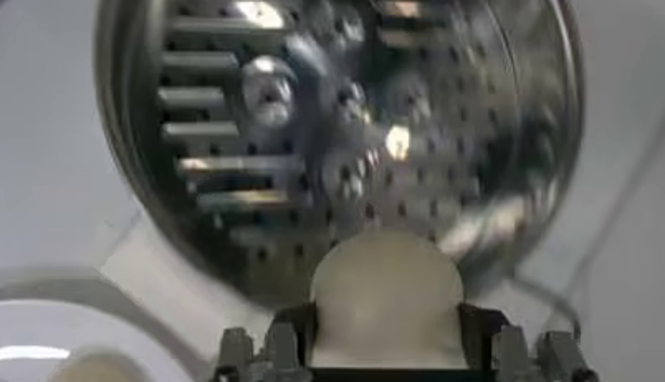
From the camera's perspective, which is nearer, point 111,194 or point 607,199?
point 111,194

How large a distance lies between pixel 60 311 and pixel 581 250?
51.4 centimetres

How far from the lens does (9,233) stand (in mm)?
462

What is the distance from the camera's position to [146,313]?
0.481 meters

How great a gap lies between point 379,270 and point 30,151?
37.3 centimetres

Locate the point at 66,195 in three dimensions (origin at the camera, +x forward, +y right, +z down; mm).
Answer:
(472, -225, 4)

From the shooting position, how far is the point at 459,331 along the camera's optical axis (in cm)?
22.2

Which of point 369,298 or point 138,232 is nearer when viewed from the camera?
point 369,298

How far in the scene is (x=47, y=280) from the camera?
46.6 cm

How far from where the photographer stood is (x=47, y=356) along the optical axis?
45.2 centimetres

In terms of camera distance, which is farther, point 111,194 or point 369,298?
point 111,194

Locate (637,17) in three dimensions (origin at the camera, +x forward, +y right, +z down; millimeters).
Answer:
(617, 361, -205)

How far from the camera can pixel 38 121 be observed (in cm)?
47.1

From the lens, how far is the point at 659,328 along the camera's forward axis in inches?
23.23

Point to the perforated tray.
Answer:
[239, 65]

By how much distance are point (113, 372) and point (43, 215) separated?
144 mm

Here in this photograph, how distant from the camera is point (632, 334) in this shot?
58.1 centimetres
